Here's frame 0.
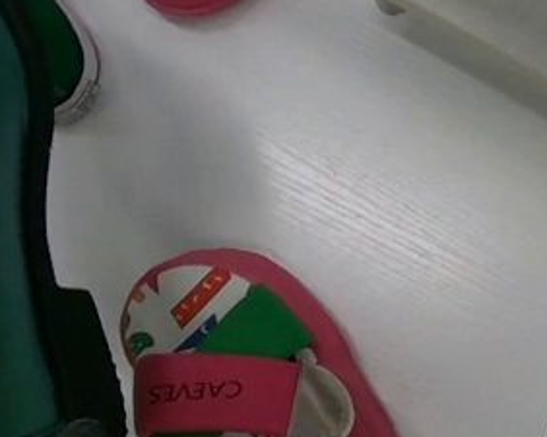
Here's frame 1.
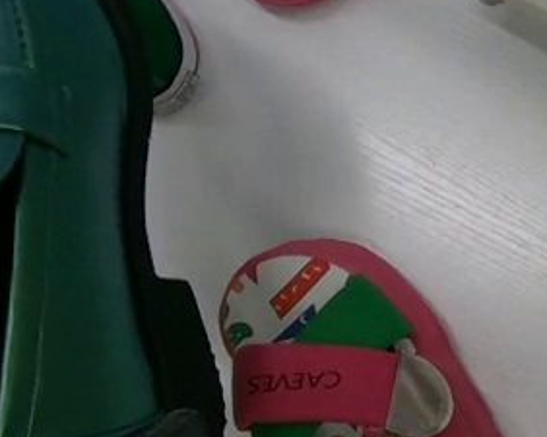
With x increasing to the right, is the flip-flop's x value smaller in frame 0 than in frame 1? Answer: yes
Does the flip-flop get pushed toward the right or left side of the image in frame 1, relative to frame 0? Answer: right
